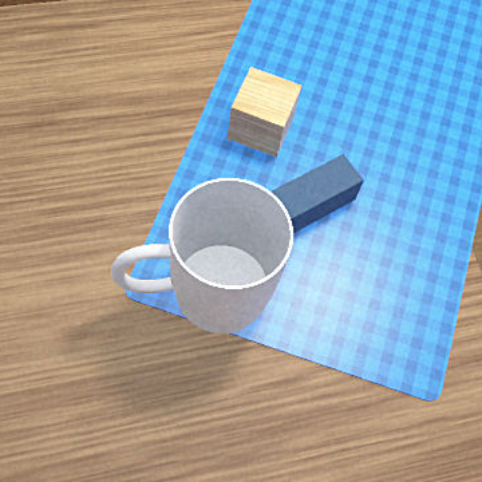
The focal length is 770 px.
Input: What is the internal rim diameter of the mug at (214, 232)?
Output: 0.081 meters
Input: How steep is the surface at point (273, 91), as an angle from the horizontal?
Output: 0 degrees
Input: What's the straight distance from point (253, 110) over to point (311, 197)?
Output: 0.088 meters
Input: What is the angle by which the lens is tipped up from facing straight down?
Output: 27 degrees
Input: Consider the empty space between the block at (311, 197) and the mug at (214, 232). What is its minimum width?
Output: 0.030 meters
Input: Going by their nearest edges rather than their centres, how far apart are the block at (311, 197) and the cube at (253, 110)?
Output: 0.040 meters
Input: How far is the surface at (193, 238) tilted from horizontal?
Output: 85 degrees
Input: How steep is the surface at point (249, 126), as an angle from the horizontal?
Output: 90 degrees
